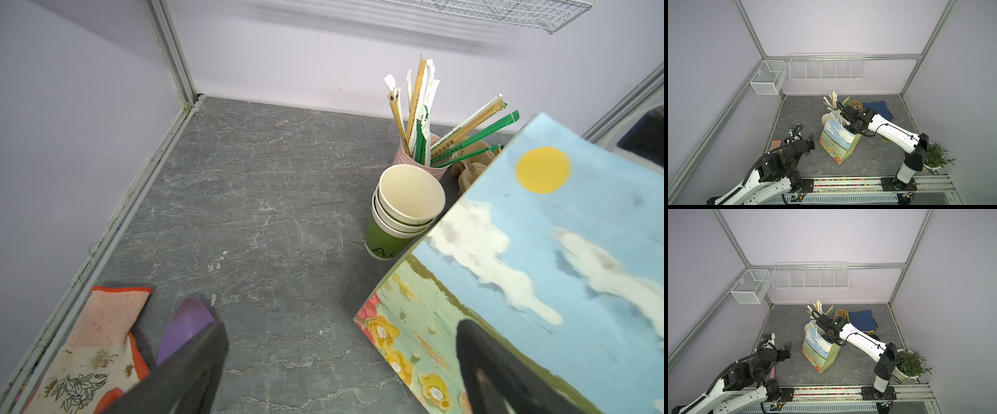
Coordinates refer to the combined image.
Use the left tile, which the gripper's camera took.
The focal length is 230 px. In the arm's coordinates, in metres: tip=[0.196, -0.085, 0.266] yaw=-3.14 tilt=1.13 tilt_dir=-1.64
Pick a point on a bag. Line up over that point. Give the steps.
Bag: at (538, 268)
Where the gripper would land: (305, 379)
Error right in the picture ≈ 0.148 m
Error up in the picture ≈ 0.048 m
Picture right, in the arm's axes = (cos(yaw), sin(yaw)) = (cos(-3.14), sin(-3.14)) = (-1.000, -0.002)
Picture up, in the arm's axes = (-sin(yaw), cos(yaw)) = (0.002, -1.000)
Move = error right × picture right + error up × picture up = 0.148 × (-1.000, -0.002) + 0.048 × (0.002, -1.000) = (-0.148, -0.048) m
Goal = tip + move = (0.196, -0.085) + (-0.148, -0.048) = (0.048, -0.133) m
Distance to move = √((-0.148)² + (-0.048)²) = 0.156 m
Lined up already (within 0.02 m)? 0.156 ≥ 0.02, so no
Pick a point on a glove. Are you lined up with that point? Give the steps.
Glove: at (97, 341)
Where the gripper would land: (305, 379)
Error right in the picture ≈ -0.254 m
Error up in the picture ≈ 0.035 m
Picture right, in the arm's axes = (cos(yaw), sin(yaw)) = (cos(-3.14), sin(-3.14)) = (-1.000, -0.002)
Picture up, in the arm's axes = (-sin(yaw), cos(yaw)) = (0.002, -1.000)
Move = error right × picture right + error up × picture up = -0.254 × (-1.000, -0.002) + 0.035 × (0.002, -1.000) = (0.254, -0.034) m
Goal = tip + move = (0.196, -0.085) + (0.254, -0.034) = (0.450, -0.119) m
Distance to move = √(0.254² + (-0.034)²) = 0.256 m
Lined up (within 0.02 m)? 0.256 ≥ 0.02, so no
